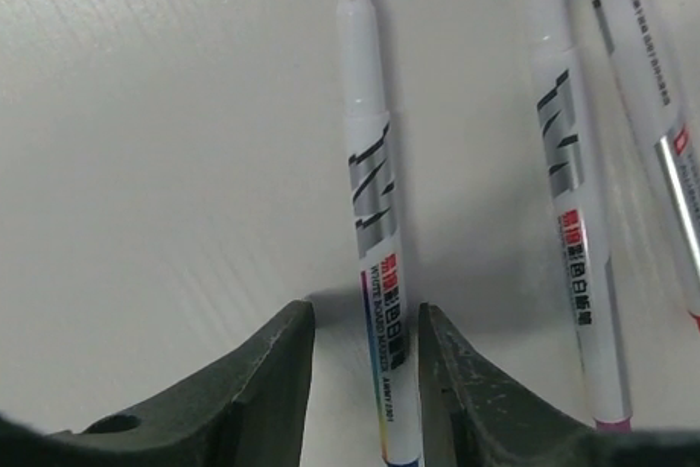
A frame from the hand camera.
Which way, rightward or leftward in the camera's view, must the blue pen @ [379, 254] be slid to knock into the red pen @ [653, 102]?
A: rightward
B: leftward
A: rightward
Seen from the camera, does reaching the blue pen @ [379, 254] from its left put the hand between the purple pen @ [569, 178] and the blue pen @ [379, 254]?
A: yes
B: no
B: no
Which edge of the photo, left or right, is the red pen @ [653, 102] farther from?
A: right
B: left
B: left
